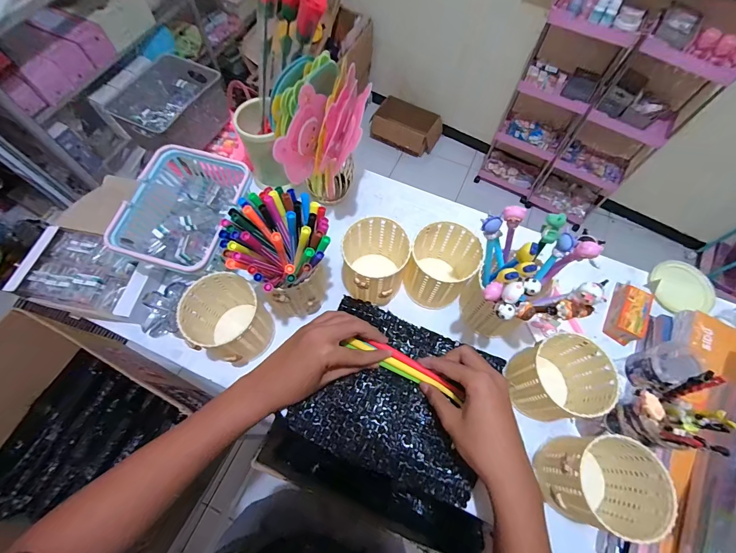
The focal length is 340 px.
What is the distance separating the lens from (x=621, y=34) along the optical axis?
43.01 inches

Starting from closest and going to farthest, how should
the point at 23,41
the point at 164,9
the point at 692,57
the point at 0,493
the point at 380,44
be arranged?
the point at 0,493
the point at 23,41
the point at 692,57
the point at 164,9
the point at 380,44

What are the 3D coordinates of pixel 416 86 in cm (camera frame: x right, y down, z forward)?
(26.7, -105.4, 190.4)

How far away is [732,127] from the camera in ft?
4.38

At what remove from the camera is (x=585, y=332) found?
0.47 m

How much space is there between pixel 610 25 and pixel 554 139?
511 mm

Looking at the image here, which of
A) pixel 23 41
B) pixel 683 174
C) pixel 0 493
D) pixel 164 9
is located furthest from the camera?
pixel 683 174

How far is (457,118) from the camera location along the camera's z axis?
1880 mm

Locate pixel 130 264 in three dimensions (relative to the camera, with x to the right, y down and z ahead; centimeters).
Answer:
(-32.7, -1.6, 47.7)

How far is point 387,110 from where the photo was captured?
1.90m

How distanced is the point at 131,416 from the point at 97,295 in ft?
1.10

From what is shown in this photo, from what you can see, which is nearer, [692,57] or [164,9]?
[692,57]

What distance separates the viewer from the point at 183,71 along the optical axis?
54.3 cm

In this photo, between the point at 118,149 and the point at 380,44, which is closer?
the point at 118,149

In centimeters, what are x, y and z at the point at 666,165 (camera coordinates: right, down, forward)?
(136.8, -50.7, 155.9)

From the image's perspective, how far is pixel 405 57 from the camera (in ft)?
6.05

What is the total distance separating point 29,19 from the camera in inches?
35.02

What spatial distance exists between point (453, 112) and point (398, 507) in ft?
6.08

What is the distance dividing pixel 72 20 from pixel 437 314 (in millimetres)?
1394

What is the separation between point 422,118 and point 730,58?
1.19 m

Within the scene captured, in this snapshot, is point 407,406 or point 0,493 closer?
point 407,406

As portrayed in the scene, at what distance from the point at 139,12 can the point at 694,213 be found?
237.6 cm

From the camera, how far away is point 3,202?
1.57m
